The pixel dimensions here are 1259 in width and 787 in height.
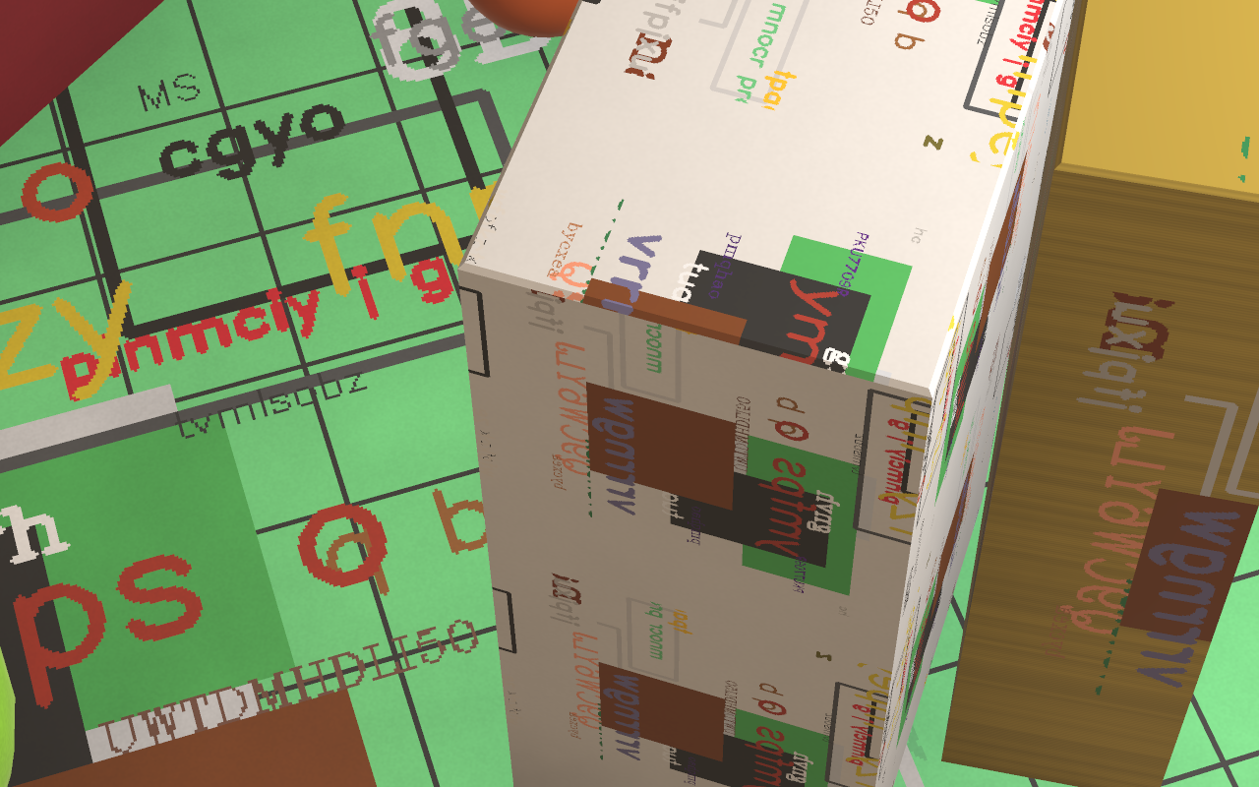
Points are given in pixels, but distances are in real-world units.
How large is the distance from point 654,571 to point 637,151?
7.4cm

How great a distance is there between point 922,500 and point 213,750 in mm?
183

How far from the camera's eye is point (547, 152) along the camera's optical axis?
387 mm

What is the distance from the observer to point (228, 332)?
0.58 m

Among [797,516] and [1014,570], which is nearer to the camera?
[797,516]

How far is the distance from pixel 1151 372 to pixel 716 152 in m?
0.07

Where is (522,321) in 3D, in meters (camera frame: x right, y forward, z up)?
(-0.015, 0.383, 0.010)

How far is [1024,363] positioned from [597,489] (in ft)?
0.21

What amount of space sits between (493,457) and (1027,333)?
0.266 feet

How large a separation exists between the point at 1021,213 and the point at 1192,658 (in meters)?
0.09

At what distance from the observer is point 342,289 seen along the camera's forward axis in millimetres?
581

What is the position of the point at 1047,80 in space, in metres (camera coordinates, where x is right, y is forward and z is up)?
(0.062, 0.413, 0.046)

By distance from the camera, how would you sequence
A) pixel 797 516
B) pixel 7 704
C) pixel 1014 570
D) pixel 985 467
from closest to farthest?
pixel 797 516
pixel 1014 570
pixel 7 704
pixel 985 467

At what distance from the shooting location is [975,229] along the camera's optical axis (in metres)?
0.38

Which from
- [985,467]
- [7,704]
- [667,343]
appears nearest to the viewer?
[667,343]

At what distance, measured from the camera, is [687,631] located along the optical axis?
0.44m

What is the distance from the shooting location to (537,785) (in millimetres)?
512

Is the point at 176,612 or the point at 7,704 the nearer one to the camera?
the point at 7,704

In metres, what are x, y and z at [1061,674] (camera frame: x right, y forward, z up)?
(0.075, 0.483, -0.048)

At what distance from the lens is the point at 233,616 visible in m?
0.54

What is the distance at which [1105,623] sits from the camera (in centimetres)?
46.5

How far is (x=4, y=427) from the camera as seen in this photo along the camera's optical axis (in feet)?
1.85
